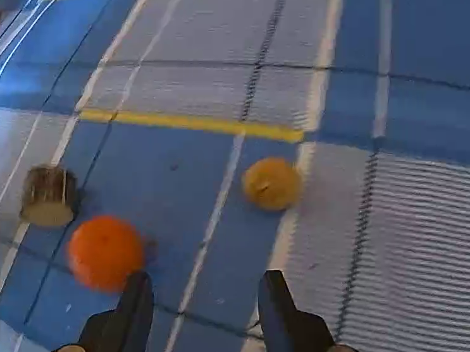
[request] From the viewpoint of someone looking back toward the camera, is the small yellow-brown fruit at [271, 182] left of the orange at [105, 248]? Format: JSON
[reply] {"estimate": "yes"}
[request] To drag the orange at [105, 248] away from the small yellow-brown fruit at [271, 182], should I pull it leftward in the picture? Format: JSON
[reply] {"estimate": "yes"}
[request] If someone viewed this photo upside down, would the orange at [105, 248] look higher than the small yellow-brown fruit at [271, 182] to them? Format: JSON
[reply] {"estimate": "yes"}
